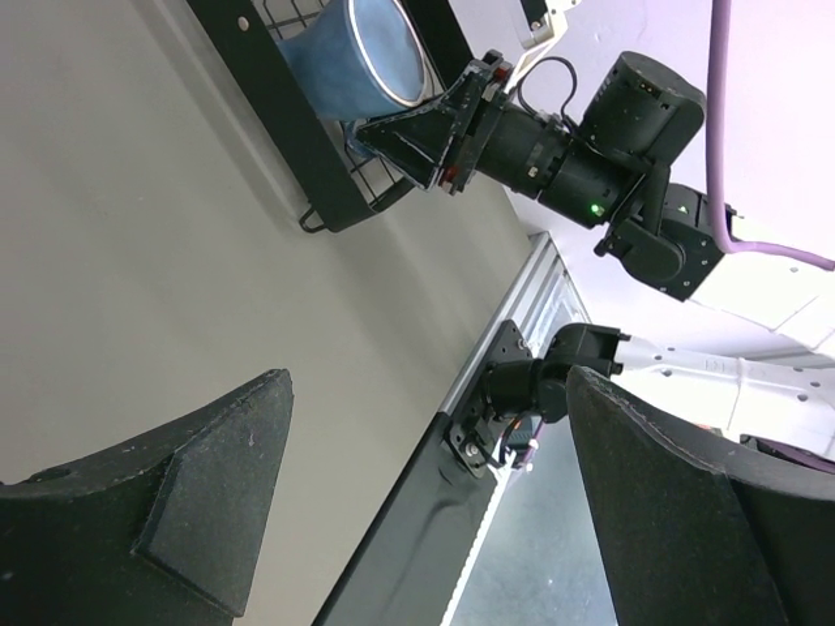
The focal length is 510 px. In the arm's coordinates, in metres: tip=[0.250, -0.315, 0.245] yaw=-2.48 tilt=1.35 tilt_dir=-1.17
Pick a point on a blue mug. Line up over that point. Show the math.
Blue mug: at (358, 64)
Spot straight below the gripper: (130, 437)
Offset right in the image ≈ 0.059 m
Offset up in the image ≈ 0.250 m
Image right, in the arm's axes = (cos(yaw), sin(yaw)) = (cos(-2.48), sin(-2.48)) = (-0.789, -0.614)
Image up, in the arm's axes = (-sin(yaw), cos(yaw)) = (0.614, -0.789)
Move = offset right · image right + offset up · image up = 0.059 · (-0.789, -0.614) + 0.250 · (0.614, -0.789) = (0.107, -0.233) m
New position = tip + move = (0.250, -0.315) + (0.107, -0.233) = (0.357, -0.548) m
Length of the move = √(0.107² + (-0.233)²) = 0.256 m
Already lined up (within 0.02 m)? 0.256 ≥ 0.02, so no
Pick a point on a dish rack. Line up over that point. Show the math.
Dish rack: at (349, 188)
Spot straight below the gripper: (130, 437)
Offset right in the image ≈ 0.092 m
Offset up in the image ≈ 0.185 m
Image right, in the arm's axes = (cos(yaw), sin(yaw)) = (cos(-2.48), sin(-2.48)) = (-0.789, -0.614)
Image up, in the arm's axes = (-sin(yaw), cos(yaw)) = (0.614, -0.789)
Move = offset right · image right + offset up · image up = 0.092 · (-0.789, -0.614) + 0.185 · (0.614, -0.789) = (0.041, -0.202) m
New position = tip + move = (0.250, -0.315) + (0.041, -0.202) = (0.291, -0.517) m
Length of the move = √(0.041² + (-0.202)²) = 0.206 m
Already lined up (within 0.02 m)? 0.206 ≥ 0.02, so no
